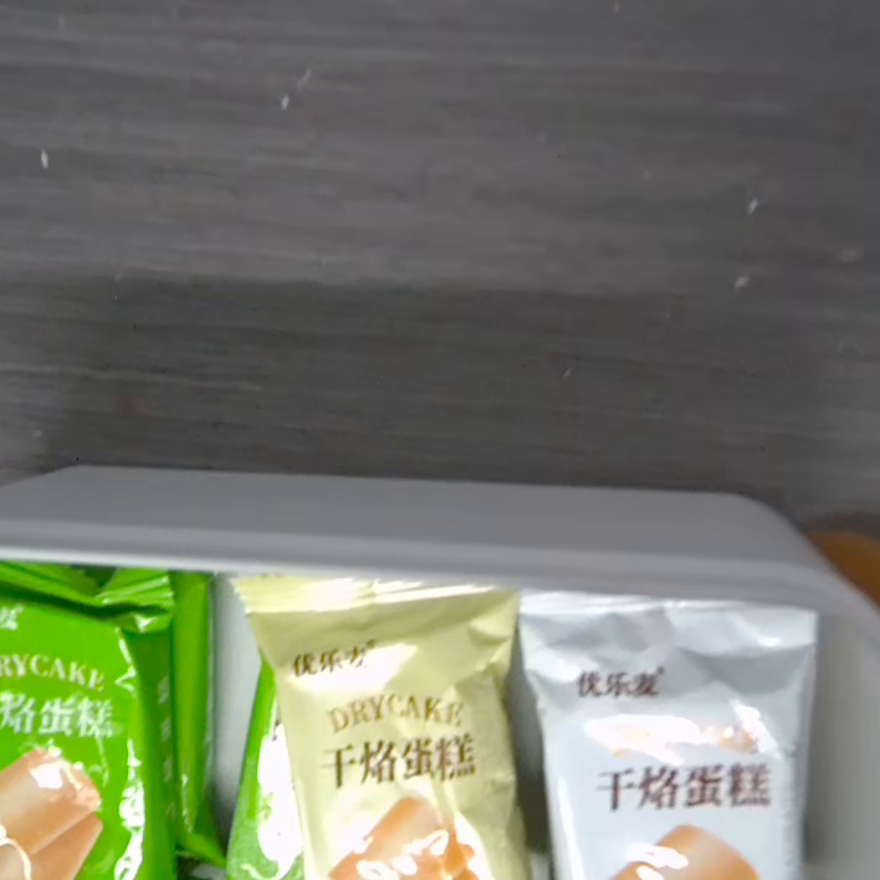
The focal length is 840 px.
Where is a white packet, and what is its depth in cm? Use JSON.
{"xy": [665, 684], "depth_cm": 15.4}
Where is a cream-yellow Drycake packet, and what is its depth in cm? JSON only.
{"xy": [392, 658], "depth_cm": 15.7}
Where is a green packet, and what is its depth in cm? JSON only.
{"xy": [52, 669], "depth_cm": 16.0}
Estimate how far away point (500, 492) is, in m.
0.177
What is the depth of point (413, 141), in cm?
17.7
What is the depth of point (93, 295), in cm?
18.9
